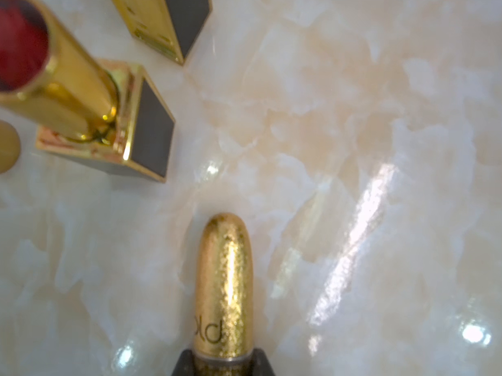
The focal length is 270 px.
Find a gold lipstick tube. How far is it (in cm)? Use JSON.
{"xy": [223, 280], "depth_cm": 8.4}
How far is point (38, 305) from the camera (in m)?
0.101
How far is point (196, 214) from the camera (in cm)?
10.0
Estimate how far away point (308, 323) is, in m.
0.099
